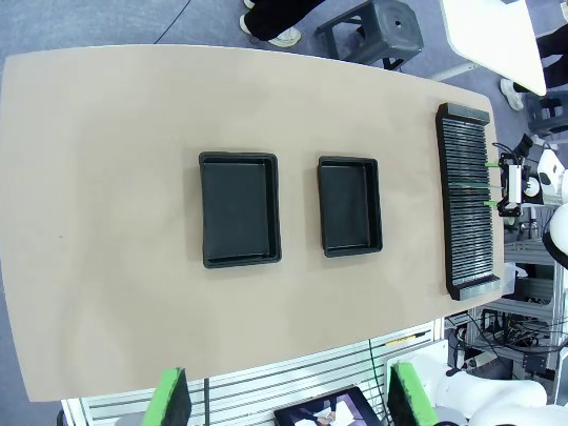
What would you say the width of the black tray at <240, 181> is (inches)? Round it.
roughly 5 inches
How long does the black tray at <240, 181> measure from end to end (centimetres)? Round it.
roughly 19 centimetres
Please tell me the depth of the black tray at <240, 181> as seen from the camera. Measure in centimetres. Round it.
roughly 65 centimetres
